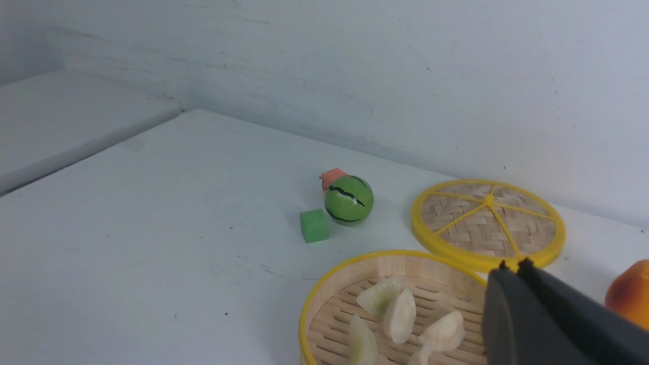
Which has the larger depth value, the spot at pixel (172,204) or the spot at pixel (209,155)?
The spot at pixel (209,155).
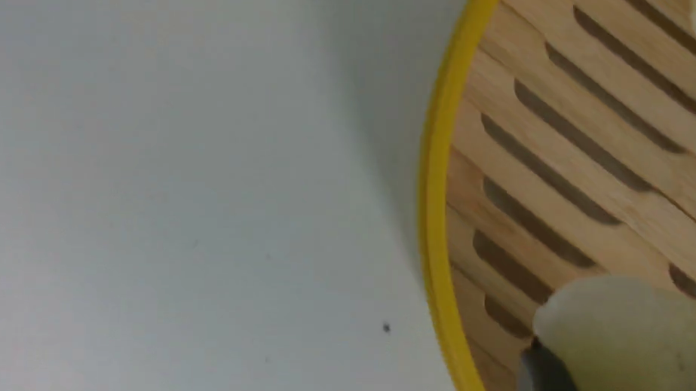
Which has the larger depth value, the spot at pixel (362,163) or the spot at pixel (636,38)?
The spot at pixel (362,163).
